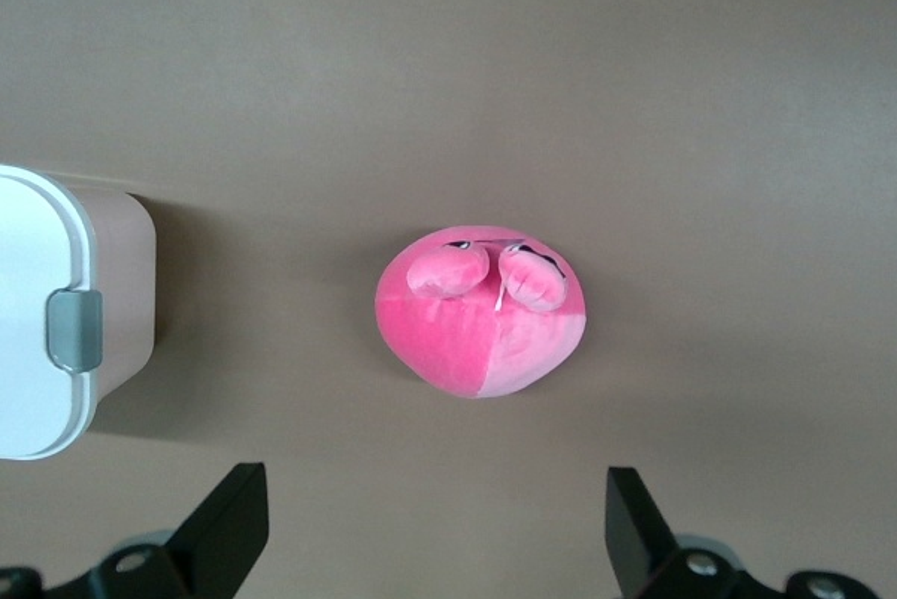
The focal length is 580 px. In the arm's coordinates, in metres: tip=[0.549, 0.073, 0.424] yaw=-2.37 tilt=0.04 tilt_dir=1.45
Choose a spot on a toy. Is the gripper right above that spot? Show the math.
Toy: at (481, 321)
Spot straight below the gripper: (474, 298)
Offset right in the picture: about 0.004 m
Offset up in the picture: about -0.018 m
Picture right, in the arm's axes = (cos(yaw), sin(yaw)) = (cos(-2.37), sin(-2.37)) = (-0.717, -0.697)
Picture up, in the arm's axes = (-sin(yaw), cos(yaw)) = (0.697, -0.717)
Move = offset right * picture right + offset up * picture up = 0.004 * (-0.717, -0.697) + (-0.018) * (0.697, -0.717) = (-0.015, 0.010) m
New position = tip + move = (0.549, 0.073) + (-0.015, 0.010) = (0.534, 0.083) m
Distance to move = sqrt((-0.015)^2 + 0.010^2) = 0.018 m
Lined up (within 0.02 m)? 0.018 < 0.02, so yes
